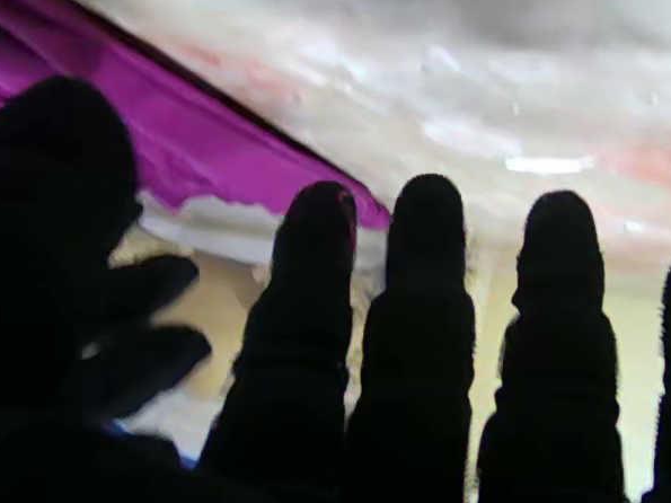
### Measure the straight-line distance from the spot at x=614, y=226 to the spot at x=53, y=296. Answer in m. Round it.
Roughly 0.24 metres.

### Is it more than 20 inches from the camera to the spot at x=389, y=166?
No.

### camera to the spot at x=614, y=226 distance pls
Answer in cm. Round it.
It's roughly 26 centimetres from the lens.

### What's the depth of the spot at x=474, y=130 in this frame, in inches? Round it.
I'd estimate 8 inches.

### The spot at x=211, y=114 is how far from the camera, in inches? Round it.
Its depth is about 10 inches.

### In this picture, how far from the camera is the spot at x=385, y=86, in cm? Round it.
19 centimetres.

